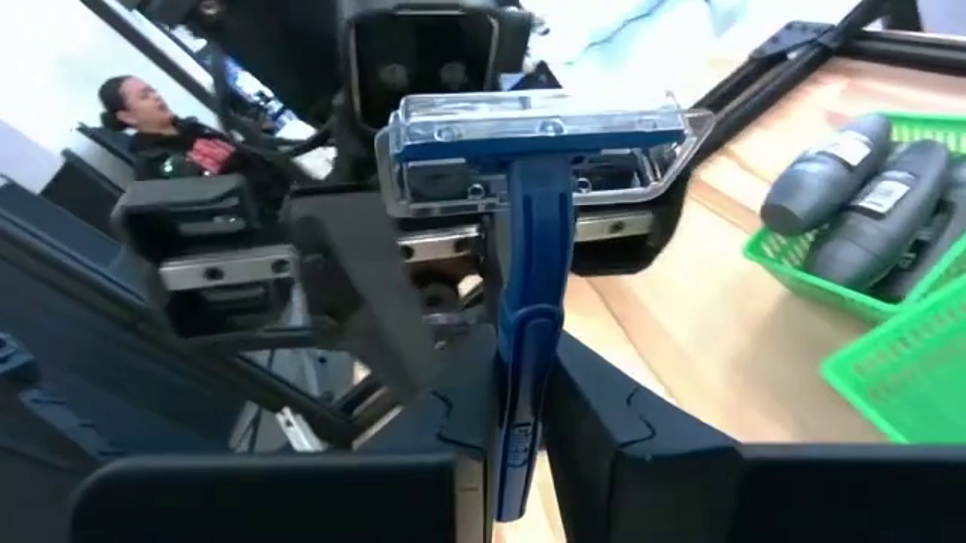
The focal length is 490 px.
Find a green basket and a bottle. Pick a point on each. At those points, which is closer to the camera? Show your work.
Green basket: pixel (779, 251), depth ≈ 36.7 cm
Bottle: pixel (817, 186), depth ≈ 33.2 cm
Depths: 33.2 < 36.7
Closer: bottle
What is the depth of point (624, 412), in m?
0.066
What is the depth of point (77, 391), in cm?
48.4
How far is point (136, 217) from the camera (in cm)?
13.8
